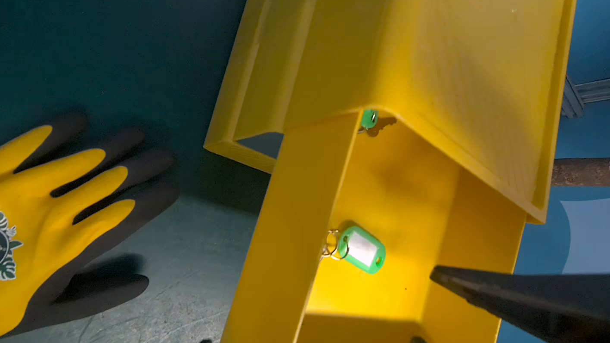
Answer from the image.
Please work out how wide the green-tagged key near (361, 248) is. 22 mm.
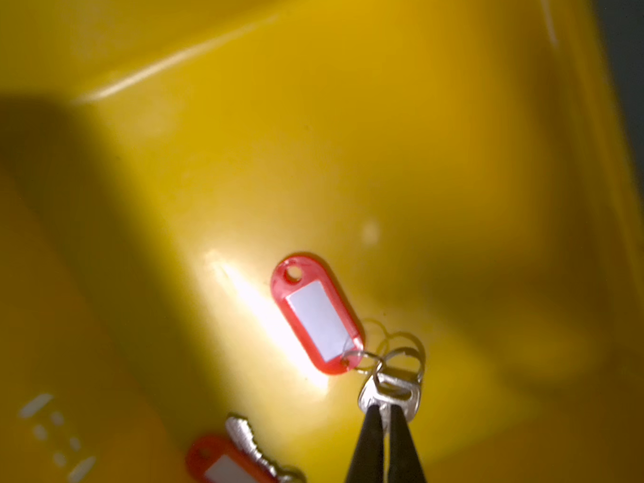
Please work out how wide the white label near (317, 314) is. 13 mm.
